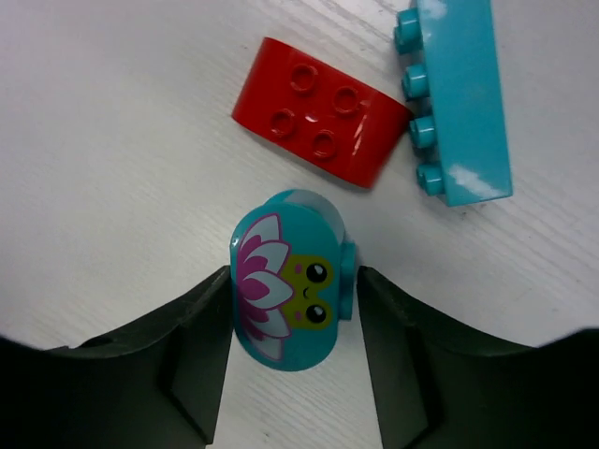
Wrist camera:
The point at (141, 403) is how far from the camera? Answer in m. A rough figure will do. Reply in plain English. The point at (141, 403) appears at a camera distance of 0.06 metres.
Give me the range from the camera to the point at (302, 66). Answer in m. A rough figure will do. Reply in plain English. The point at (302, 66) sits 0.12 metres from the camera.
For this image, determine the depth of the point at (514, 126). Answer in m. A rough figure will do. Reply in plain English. The z-distance from the camera to the point at (514, 126) is 0.13 metres.
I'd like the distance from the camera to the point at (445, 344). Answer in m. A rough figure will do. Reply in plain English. The camera is separated from the point at (445, 344) by 0.07 metres.
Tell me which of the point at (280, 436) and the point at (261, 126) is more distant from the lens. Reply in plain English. As for the point at (280, 436) and the point at (261, 126), the farther away is the point at (280, 436).
